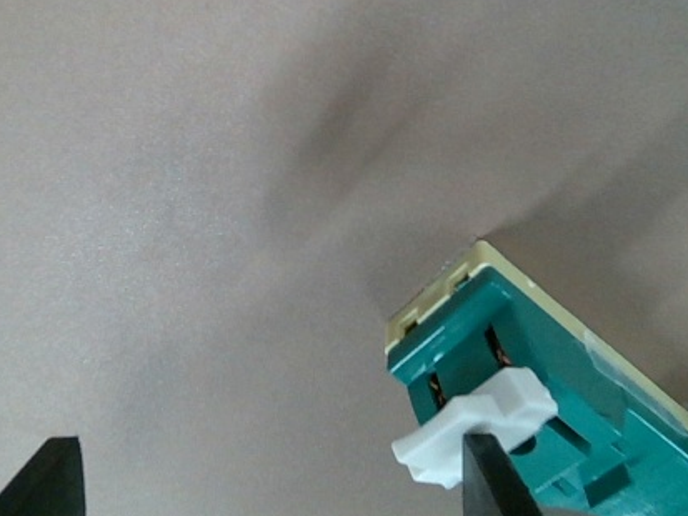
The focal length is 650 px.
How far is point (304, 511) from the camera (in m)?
0.252
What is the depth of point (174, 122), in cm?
19.5
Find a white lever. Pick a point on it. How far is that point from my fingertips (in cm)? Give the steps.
Where the fingertips would meet: at (273, 445), depth ≈ 16.4 cm
White lever: at (462, 426), depth ≈ 15.0 cm
Ahead = object depth - fingertip depth = 15.0 - 16.4 = -1.4 cm
Right of the fingertips ≈ 4.5 cm
Down from the fingertips ≈ -0.9 cm
Distance = √(ahead² + right² + down²) = √((-1.4)² + 4.5² + (-0.9)²) = 4.8 cm
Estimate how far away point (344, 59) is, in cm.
18.0
